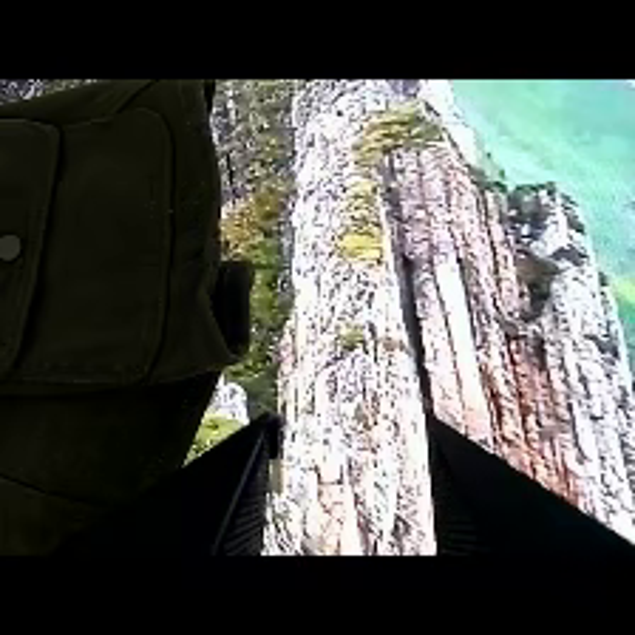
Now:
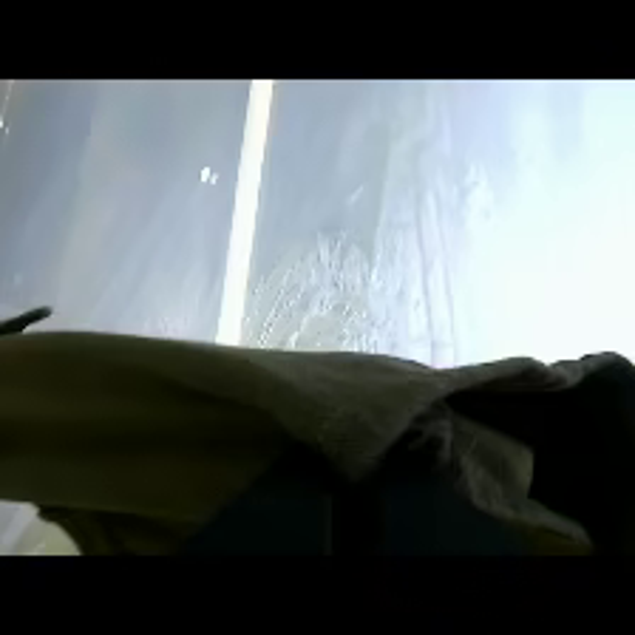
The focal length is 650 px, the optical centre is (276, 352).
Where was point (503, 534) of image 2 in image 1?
on the gripper
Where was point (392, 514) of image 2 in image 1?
on the gripper
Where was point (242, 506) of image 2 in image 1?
on the gripper
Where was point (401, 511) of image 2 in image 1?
on the gripper
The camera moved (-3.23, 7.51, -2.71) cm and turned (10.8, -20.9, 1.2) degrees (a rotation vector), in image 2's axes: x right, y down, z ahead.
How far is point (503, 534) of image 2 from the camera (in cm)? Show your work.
Same point in image 1: it moves with the camera, so can't triangulate
Estimated depth ~ 10.5 cm
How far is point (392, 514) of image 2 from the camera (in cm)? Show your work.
Same point in image 1: it moves with the camera, so can't triangulate
Estimated depth ~ 11.4 cm
